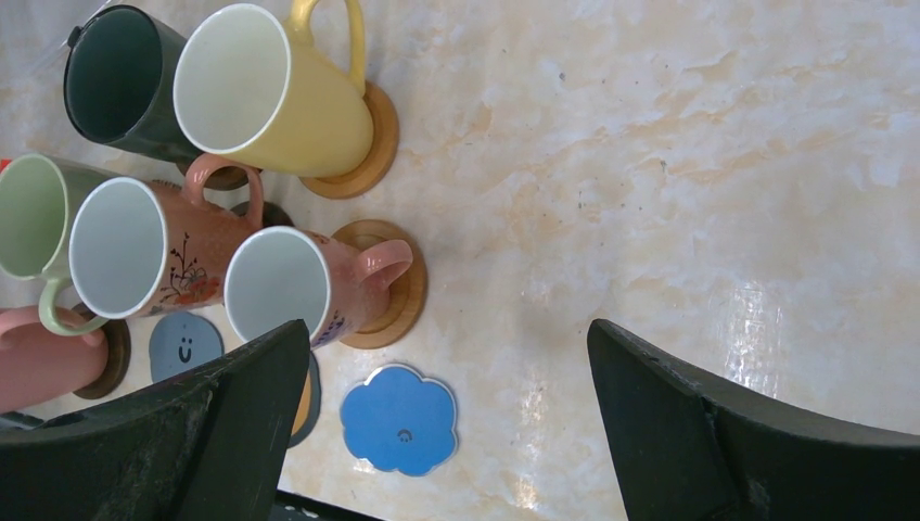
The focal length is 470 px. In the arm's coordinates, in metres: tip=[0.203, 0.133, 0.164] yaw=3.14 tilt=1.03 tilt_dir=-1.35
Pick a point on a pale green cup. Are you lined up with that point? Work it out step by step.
Pale green cup: at (46, 183)
Where the gripper would land if it went straight down: (538, 323)
Error right in the picture ≈ -0.350 m
Error up in the picture ≈ 0.102 m
Picture right, in the arm's axes = (cos(yaw), sin(yaw)) = (cos(3.14), sin(3.14)) = (-1.000, 0.002)
Picture up, in the arm's axes = (-sin(yaw), cos(yaw)) = (-0.002, -1.000)
Move = error right × picture right + error up × picture up = -0.350 × (-1.000, 0.002) + 0.102 × (-0.002, -1.000) = (0.350, -0.103) m
Target = tip + move = (0.203, 0.133) + (0.350, -0.103) = (0.553, 0.030) m
Distance to move = √(0.350² + (-0.103)²) = 0.365 m
Lined up (within 0.02 m)? 0.365 ≥ 0.02, so no
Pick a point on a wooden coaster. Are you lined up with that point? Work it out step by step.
Wooden coaster: at (362, 233)
Where the gripper would land if it went straight down: (538, 323)
Error right in the picture ≈ -0.121 m
Error up in the picture ≈ 0.063 m
Picture right, in the arm's axes = (cos(yaw), sin(yaw)) = (cos(3.14), sin(3.14)) = (-1.000, 0.002)
Picture up, in the arm's axes = (-sin(yaw), cos(yaw)) = (-0.002, -1.000)
Move = error right × picture right + error up × picture up = -0.121 × (-1.000, 0.002) + 0.063 × (-0.002, -1.000) = (0.121, -0.063) m
Target = tip + move = (0.203, 0.133) + (0.121, -0.063) = (0.324, 0.070) m
Distance to move = √(0.121² + (-0.063)²) = 0.136 m
Lined up (within 0.02 m)? 0.136 ≥ 0.02, so no
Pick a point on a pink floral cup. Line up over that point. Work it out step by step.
Pink floral cup: at (305, 277)
Where the gripper would land if it went straight down: (538, 323)
Error right in the picture ≈ -0.121 m
Error up in the picture ≈ 0.027 m
Picture right, in the arm's axes = (cos(yaw), sin(yaw)) = (cos(3.14), sin(3.14)) = (-1.000, 0.002)
Picture up, in the arm's axes = (-sin(yaw), cos(yaw)) = (-0.002, -1.000)
Move = error right × picture right + error up × picture up = -0.121 × (-1.000, 0.002) + 0.027 × (-0.002, -1.000) = (0.121, -0.027) m
Target = tip + move = (0.203, 0.133) + (0.121, -0.027) = (0.324, 0.106) m
Distance to move = √(0.121² + (-0.027)²) = 0.124 m
Lined up before the move (within 0.02 m)? 0.124 ≥ 0.02, so no
